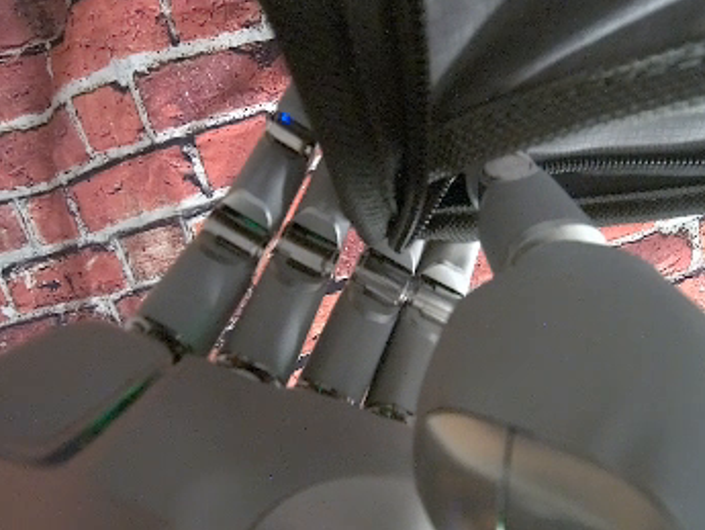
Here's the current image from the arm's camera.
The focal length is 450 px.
- the spot at pixel [109, 166] distance from viewpoint: 53 centimetres
- the spot at pixel [195, 29] or the spot at pixel [56, 236] farther away: the spot at pixel [56, 236]
- the spot at pixel [1, 70] depth: 55 centimetres
- the spot at pixel [97, 25] distance from lens: 47 centimetres
- the spot at pixel [7, 1] ↔ the spot at pixel [56, 236] distance: 24 centimetres
- the spot at pixel [195, 29] → the spot at pixel [37, 93] length: 22 centimetres
